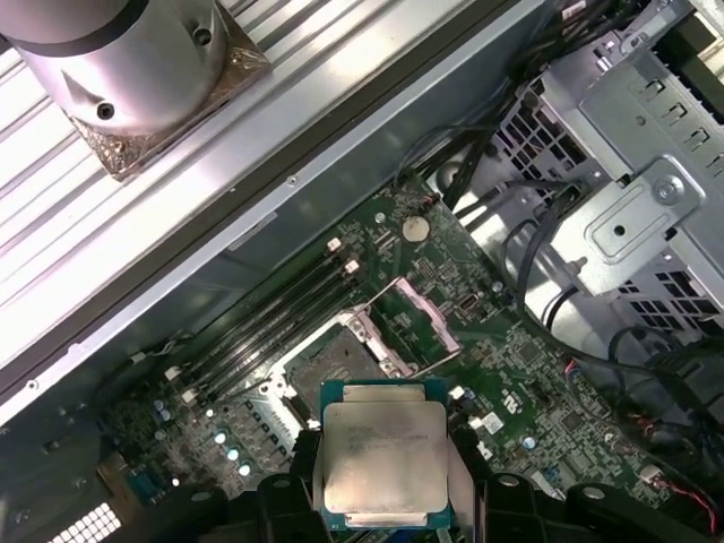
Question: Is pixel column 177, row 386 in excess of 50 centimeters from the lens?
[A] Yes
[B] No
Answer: B

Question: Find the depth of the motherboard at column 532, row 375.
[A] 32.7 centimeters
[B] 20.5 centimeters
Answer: A

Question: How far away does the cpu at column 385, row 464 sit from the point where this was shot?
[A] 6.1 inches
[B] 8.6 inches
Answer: A

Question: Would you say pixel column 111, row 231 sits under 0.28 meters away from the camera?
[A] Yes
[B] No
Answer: B

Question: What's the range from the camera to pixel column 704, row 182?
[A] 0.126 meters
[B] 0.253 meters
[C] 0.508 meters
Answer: B

